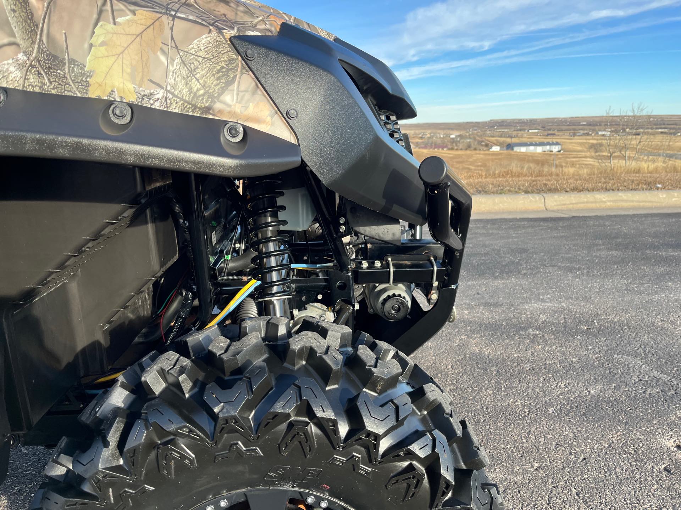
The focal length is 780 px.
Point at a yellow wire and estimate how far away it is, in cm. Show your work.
Position in the image: (208, 326)
Opposite edges: (93, 383), (256, 282)
Apparent size = sqrt((256 - 93)**2 + (383 - 282)**2) = 192 px
Actual size ~ 40.8 cm
Depth = focal length * actual size / apparent size = 780 * 40.8 / 192 = 165.7 cm
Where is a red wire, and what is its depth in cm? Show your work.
Position in the image: (164, 313)
Opposite edges: (161, 338), (180, 281)
Apparent size = sqrt((180 - 161)**2 + (338 - 281)**2) = 60 px
Actual size ~ 12.8 cm
Depth = focal length * actual size / apparent size = 780 * 12.8 / 60 = 166.4 cm
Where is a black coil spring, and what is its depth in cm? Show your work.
Position in the image: (281, 240)
Opposite edges: (264, 179), (274, 298)
Apparent size = sqrt((274 - 264)**2 + (298 - 179)**2) = 119 px
Actual size ~ 23.8 cm
Depth = focal length * actual size / apparent size = 780 * 23.8 / 119 = 156.0 cm
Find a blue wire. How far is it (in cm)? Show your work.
Position in the image: (258, 283)
Opposite edges: (217, 321), (332, 262)
Apparent size = sqrt((332 - 217)**2 + (321 - 262)**2) = 129 px
Actual size ~ 27.2 cm
Depth = focal length * actual size / apparent size = 780 * 27.2 / 129 = 164.5 cm
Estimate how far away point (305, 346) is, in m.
1.34
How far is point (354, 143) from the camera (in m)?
1.41
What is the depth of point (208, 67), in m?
1.28
